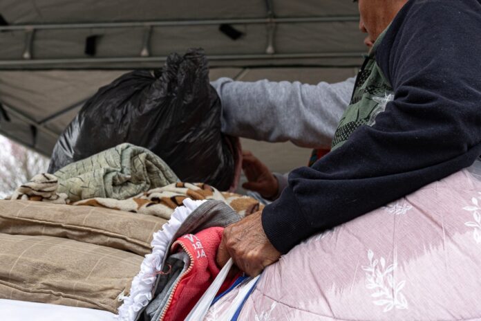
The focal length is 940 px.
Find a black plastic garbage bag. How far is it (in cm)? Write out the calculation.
Location: (157, 121)
Endpoints: (73, 120), (220, 122)
Span in pixels = √((220 − 73)² + (122 − 120)²) = 147 px
Physical span ≈ 35.5 cm
Depth = focal length × physical span / span in pixels = 940 × 35.5 / 147 = 227.0 cm
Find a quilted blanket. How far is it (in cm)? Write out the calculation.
Location: (115, 173)
Endpoints: (59, 180), (168, 167)
Span in pixels = √((168 − 59)² + (180 − 167)²) = 110 px
Physical span ≈ 24.3 cm
Depth = focal length × physical span / span in pixels = 940 × 24.3 / 110 = 207.7 cm
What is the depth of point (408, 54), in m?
1.516
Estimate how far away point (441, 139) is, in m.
1.448
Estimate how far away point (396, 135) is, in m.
1.465
